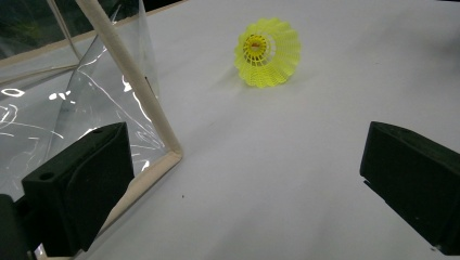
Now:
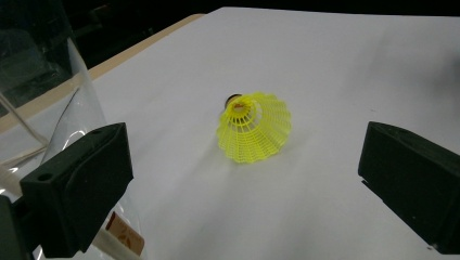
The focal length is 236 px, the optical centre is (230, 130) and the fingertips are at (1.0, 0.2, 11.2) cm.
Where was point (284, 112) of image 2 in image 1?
[295, 44]
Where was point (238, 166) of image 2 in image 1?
[248, 88]
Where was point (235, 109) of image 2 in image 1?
[252, 48]
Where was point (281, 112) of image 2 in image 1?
[293, 45]
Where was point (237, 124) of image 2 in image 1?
[252, 59]
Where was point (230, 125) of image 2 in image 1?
[245, 58]
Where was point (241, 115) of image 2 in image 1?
[256, 54]
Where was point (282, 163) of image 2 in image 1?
[288, 92]
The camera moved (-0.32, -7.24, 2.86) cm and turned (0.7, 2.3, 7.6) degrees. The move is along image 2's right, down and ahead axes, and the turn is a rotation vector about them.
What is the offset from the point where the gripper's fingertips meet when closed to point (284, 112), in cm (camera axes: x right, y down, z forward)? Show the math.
Same point in image 1: (295, 44)
Lens distortion: small
Corrected for the turn = (295, 44) rotated by (-0.7, -2.3, -7.6) degrees = (273, 41)
Parallax in y = 41 − 112 = -71 px
Pixels from centre = 41 − 130 = -89 px
Depth = (focal length × move down − pixels from centre × move ahead) ÷ parallax = (236 × (-7.24) − (-89) × 2.86) ÷ (-71) = (-1708.64 − (-254.54)) ÷ (-71) = -1454.1 ÷ (-71) = 20.5 cm
Right of the camera = (x − centre x) × depth ÷ focal length = (284 − 230) × 20.5 ÷ 236 = 4.7 cm
Down from the camera = (y − centre y) × depth ÷ focal length = (112 − 130) × 20.5 ÷ 236 = -1.6 cm
From the fingertips = (right, down, depth) − fingertips = (4.7, -1.6, 20.5) − (1.0, 0.2, 11.2) = (3.7, -1.8, 9.3) cm
Between the fingers? no
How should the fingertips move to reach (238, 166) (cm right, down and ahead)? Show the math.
Same point in image 1: (248, 88)
Lens distortion: small
Corrected for the turn = (248, 88) rotated by (-0.7, -2.3, -7.6) degrees = (233, 90)
Parallax in y = 90 − 166 = -76 px
Pixels from centre = 90 − 130 = -40 px
Depth = (focal length × move down − pixels from centre × move ahead) ÷ parallax = (236 × (-7.24) − (-40) × 2.86) ÷ (-76) = (-1708.64 − (-114.4)) ÷ (-76) = -1594.24 ÷ (-76) = 21.0 cm
Right of the camera = (x − centre x) × depth ÷ focal length = (238 − 230) × 21.0 ÷ 236 = 0.7 cm
Down from the camera = (y − centre y) × depth ÷ focal length = (166 − 130) × 21.0 ÷ 236 = 3.2 cm
From the fingertips = (right, down, depth) − fingertips = (0.7, 3.2, 21.0) − (1.0, 0.2, 11.2) = (-0.3, 3.0, 9.8) cm
Between the fingers? no
